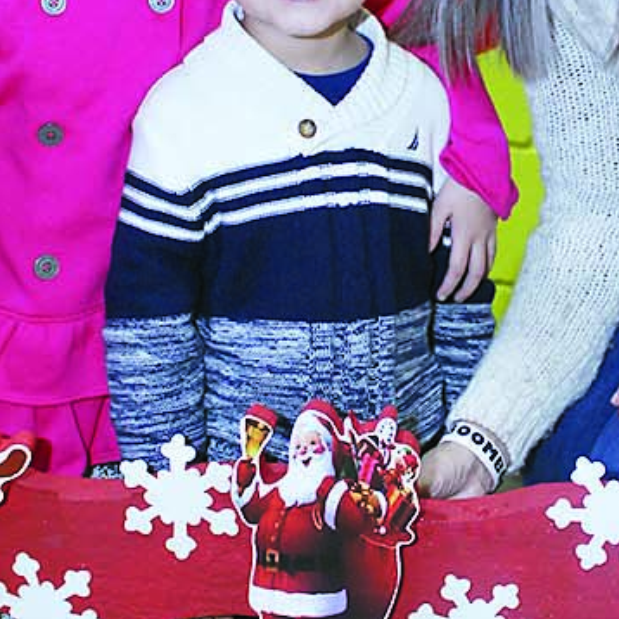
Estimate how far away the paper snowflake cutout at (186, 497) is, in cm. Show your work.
Edge pixels: (178, 435), (178, 560)
Physical size ~ 8.8 cm
Size in the image = 560 - 435 = 125 px
Focal length ~ 2070 px
Depth = focal length * physical size / size in the image = 2070 * 8.8 / 125 = 145.7 cm
